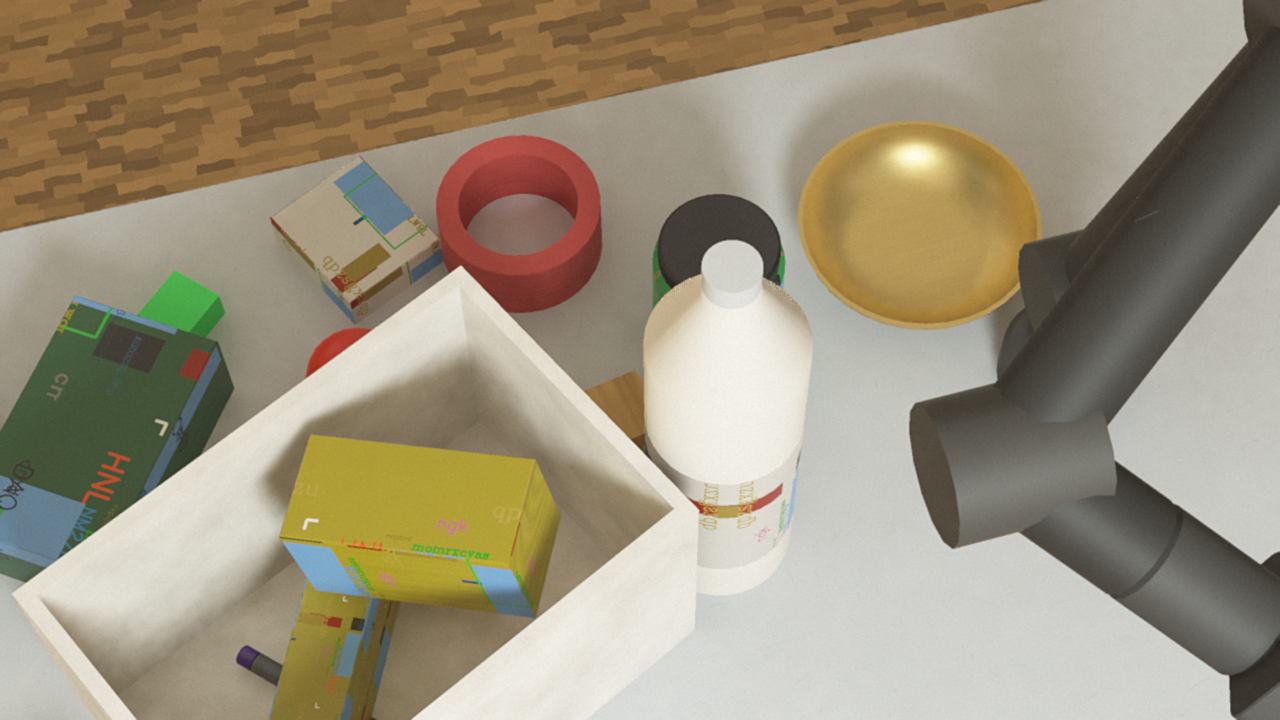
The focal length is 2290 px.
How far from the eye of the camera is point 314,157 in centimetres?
252.8

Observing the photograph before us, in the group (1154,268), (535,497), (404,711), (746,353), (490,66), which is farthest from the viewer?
(490,66)

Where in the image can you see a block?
[184, 305]

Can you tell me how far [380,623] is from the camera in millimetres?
1310

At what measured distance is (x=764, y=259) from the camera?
53.25 inches

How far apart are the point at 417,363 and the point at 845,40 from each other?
139.0 cm

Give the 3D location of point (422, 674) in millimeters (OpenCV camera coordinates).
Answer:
(-128, 185, 1342)

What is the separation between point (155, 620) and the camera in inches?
51.31

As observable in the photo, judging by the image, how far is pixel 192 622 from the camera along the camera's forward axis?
133.8 cm

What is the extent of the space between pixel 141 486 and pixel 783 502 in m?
0.375

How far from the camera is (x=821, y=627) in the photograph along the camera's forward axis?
1.357 m

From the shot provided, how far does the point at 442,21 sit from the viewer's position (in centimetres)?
261.5

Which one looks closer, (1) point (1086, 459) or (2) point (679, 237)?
(1) point (1086, 459)

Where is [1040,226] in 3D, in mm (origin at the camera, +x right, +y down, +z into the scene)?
(253, -84, 1445)

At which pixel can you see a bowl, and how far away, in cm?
(917,224), 148.5 cm

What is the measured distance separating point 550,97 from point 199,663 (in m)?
1.316

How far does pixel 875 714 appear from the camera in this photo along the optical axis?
1.331 meters

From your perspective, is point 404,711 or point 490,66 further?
point 490,66

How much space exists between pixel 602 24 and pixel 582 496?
1355mm
